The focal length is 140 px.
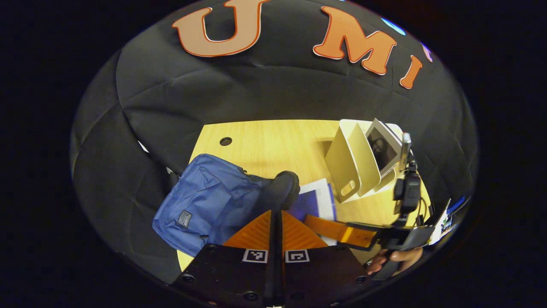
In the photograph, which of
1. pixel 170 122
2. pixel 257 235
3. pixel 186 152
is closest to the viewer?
pixel 257 235

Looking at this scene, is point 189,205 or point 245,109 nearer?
point 189,205

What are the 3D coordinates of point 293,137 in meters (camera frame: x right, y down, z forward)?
(0.094, -0.106, 0.596)

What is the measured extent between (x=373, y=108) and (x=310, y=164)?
540 millimetres

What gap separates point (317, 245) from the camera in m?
0.077

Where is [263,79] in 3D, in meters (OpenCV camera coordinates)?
(-0.033, -0.333, 0.431)

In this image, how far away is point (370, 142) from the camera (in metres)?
0.377

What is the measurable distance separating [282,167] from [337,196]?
0.751 feet

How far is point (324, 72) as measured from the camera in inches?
15.64

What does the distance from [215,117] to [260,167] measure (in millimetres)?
364

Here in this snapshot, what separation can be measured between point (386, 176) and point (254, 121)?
0.640 m

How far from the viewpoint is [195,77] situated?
0.362 meters

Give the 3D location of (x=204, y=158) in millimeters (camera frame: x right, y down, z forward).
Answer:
(-197, 1, 364)

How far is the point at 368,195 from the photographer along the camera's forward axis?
40.1 centimetres

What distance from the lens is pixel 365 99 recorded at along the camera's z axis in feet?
1.702

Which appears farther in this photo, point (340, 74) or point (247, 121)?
point (247, 121)

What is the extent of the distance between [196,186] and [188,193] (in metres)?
0.032

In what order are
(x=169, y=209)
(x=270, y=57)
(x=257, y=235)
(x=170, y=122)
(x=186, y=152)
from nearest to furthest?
1. (x=257, y=235)
2. (x=169, y=209)
3. (x=270, y=57)
4. (x=170, y=122)
5. (x=186, y=152)

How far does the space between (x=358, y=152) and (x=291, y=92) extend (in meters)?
0.375

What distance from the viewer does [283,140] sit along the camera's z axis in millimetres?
577

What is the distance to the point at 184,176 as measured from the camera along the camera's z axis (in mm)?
321

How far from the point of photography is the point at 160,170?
62.3 cm
